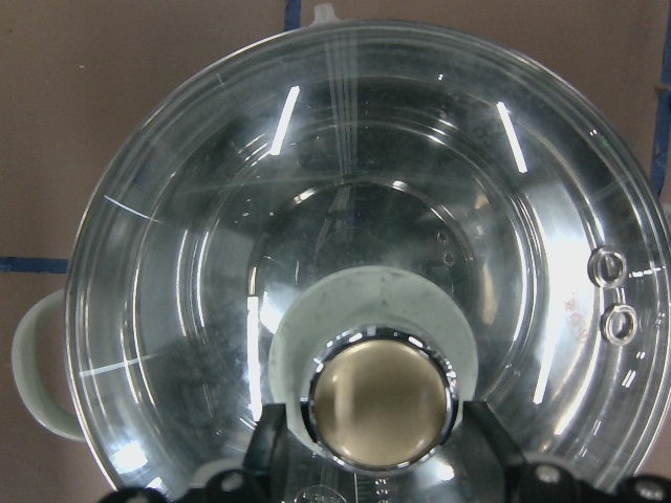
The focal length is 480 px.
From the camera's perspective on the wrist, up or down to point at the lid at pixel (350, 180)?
up
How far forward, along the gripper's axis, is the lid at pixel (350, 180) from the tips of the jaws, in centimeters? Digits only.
12.4
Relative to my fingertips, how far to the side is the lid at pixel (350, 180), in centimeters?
0.5 left
